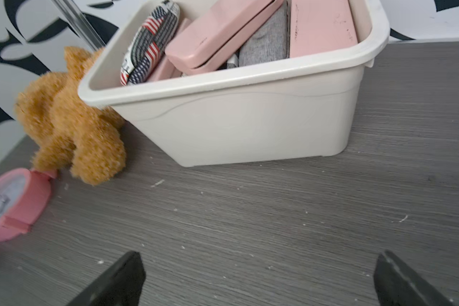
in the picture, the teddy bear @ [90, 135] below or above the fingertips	Above
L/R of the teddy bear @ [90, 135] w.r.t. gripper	Left
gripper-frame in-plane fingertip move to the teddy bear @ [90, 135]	Left: 275 mm / down: 94 mm
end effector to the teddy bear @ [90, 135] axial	264 mm
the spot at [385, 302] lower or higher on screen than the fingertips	Lower
